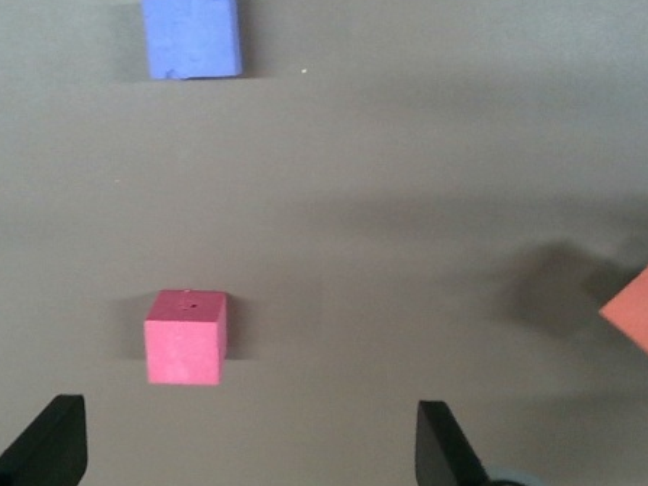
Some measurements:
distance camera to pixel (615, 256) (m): 0.518
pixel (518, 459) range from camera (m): 0.586
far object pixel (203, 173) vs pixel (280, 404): pixel (280, 404)
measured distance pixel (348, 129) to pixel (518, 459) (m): 0.376
